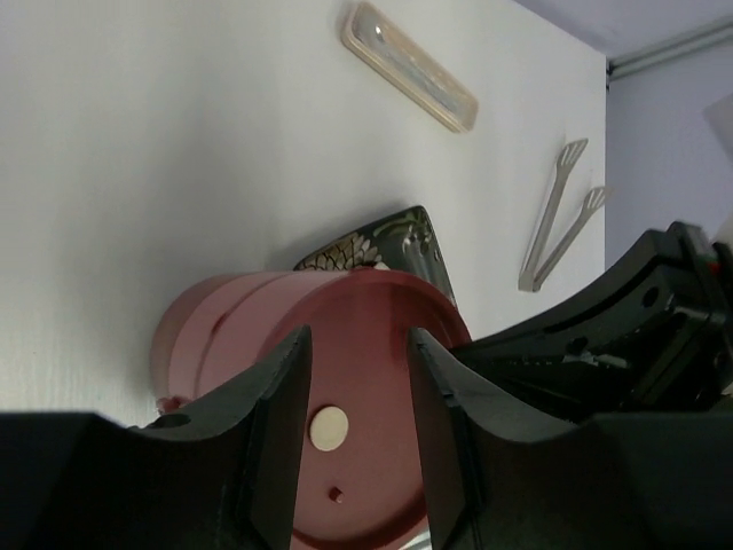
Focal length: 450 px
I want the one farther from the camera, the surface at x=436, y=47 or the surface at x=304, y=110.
The surface at x=436, y=47, it's more distant.
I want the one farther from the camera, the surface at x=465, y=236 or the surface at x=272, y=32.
The surface at x=465, y=236, it's more distant.
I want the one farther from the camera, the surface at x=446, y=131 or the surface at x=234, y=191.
The surface at x=446, y=131, it's more distant.
